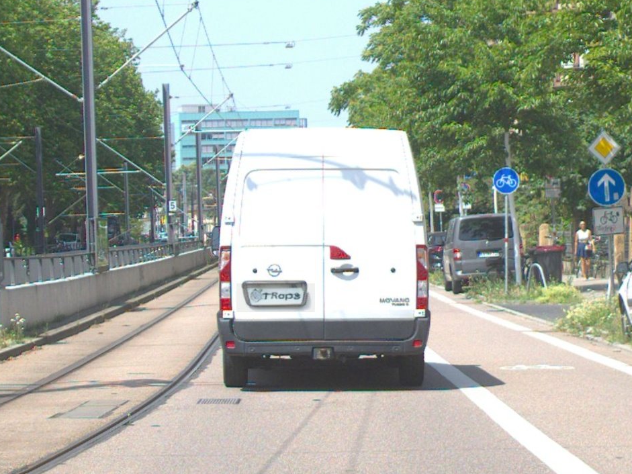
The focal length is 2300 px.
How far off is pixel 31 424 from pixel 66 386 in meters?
5.38

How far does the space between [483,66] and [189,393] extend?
31.0m

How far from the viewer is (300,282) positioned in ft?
69.8

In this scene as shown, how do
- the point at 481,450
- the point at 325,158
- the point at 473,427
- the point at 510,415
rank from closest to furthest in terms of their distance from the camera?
the point at 481,450 → the point at 473,427 → the point at 510,415 → the point at 325,158

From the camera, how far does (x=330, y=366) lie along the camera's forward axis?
21543 millimetres

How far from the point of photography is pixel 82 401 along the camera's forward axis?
845 inches

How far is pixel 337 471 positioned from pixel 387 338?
21.4 ft

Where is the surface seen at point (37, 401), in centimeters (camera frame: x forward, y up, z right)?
(2168, -154, -263)

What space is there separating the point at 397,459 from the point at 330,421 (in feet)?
10.8

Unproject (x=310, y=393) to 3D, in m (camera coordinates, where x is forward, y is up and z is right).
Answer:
(22.29, -1.50, -0.05)

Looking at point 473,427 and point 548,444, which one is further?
point 473,427

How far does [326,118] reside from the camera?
20484 millimetres

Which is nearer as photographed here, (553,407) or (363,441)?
(363,441)

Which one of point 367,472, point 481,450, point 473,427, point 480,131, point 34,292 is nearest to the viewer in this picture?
point 367,472

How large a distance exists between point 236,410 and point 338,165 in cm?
269

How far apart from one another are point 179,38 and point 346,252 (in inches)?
1177

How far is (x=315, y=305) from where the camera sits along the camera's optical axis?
21373mm

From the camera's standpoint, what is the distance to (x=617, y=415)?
63.7ft

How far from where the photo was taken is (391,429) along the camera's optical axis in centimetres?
1802

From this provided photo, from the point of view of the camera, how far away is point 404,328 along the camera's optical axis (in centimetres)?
2129

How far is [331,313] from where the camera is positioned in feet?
69.7

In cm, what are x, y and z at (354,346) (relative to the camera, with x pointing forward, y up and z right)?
(2121, -100, 36)

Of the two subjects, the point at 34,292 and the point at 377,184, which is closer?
the point at 377,184
